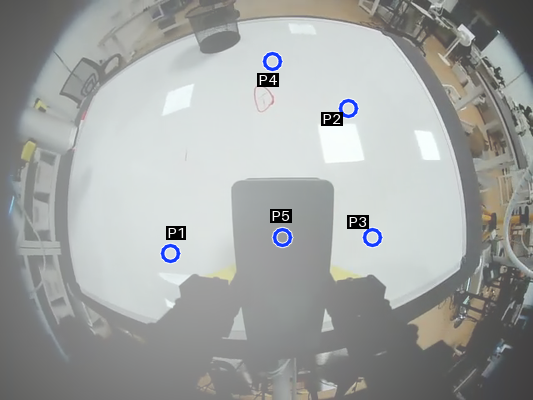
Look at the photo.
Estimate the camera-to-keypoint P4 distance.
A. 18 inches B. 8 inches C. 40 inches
B

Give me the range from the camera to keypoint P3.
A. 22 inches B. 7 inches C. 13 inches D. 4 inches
B

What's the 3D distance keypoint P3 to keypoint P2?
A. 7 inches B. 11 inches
A

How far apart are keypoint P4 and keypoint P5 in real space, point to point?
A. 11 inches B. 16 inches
A

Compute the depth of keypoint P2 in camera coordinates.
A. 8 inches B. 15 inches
A

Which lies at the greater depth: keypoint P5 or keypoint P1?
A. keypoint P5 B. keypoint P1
B

